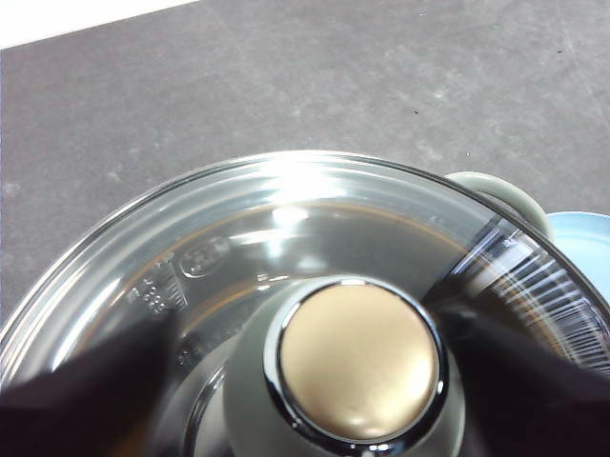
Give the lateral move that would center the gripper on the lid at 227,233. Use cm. Should be 4.0 cm left.
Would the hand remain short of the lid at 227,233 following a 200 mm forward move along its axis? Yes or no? No.
